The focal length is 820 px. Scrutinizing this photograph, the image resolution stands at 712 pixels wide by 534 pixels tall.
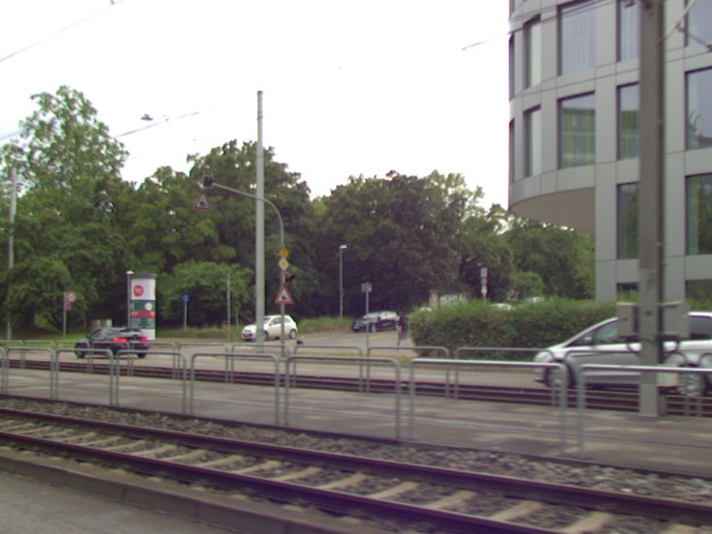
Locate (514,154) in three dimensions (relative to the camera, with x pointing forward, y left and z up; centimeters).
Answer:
(3543, -679, 465)

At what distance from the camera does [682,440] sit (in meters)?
8.59

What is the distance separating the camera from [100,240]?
57792 mm

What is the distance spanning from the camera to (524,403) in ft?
42.8

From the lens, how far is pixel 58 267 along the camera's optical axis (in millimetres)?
53479

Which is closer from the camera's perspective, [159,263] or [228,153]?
[159,263]

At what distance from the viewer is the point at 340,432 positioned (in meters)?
9.77

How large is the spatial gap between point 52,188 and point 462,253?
115 feet

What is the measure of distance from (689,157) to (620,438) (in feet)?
71.6

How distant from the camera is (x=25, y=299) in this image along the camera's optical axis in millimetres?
55486

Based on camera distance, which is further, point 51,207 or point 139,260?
point 51,207

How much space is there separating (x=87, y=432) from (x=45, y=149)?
209 ft

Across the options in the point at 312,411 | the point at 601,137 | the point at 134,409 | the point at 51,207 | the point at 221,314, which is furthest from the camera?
the point at 51,207

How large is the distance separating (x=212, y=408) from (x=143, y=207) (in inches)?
1948

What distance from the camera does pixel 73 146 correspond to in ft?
216

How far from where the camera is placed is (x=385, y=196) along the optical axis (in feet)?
230

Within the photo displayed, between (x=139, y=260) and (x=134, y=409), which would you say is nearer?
(x=134, y=409)

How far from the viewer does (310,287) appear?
222 ft

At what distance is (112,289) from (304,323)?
15681mm

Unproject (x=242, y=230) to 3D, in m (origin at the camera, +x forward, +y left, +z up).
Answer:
(62.11, 8.45, 2.61)

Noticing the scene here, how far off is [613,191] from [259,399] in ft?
65.8

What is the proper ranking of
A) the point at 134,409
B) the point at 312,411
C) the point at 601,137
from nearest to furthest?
the point at 312,411 < the point at 134,409 < the point at 601,137

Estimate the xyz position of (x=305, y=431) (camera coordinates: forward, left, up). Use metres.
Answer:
(10.07, 0.62, -1.97)
